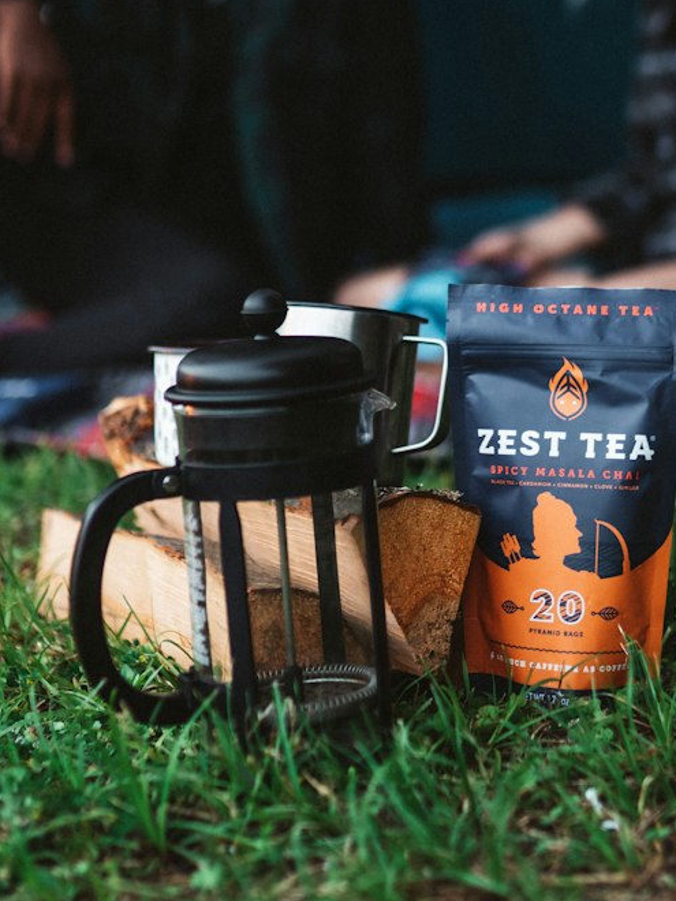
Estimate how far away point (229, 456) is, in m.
1.023
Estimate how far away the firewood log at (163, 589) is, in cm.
130.0
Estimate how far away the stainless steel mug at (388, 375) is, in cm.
123.9
